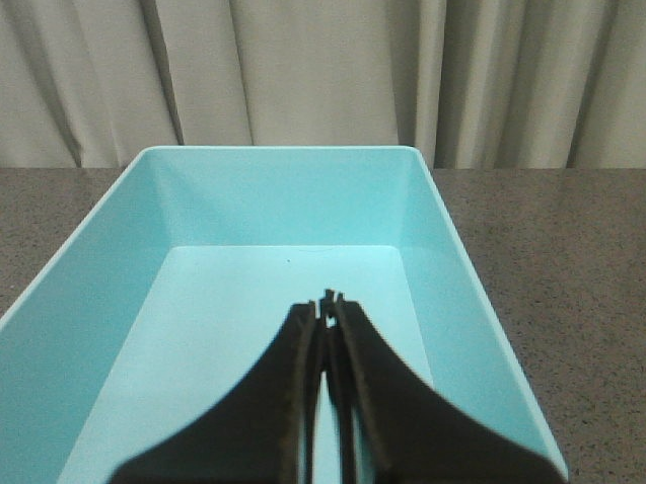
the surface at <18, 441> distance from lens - 25.2 cm
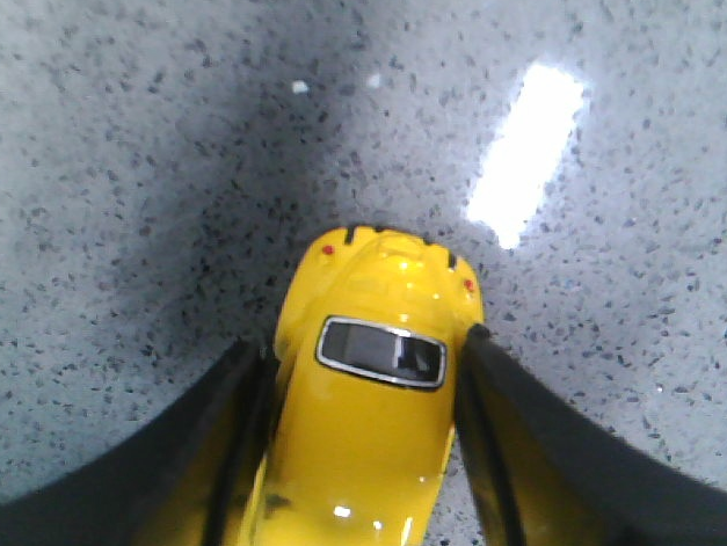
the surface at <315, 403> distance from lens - 11.1 cm
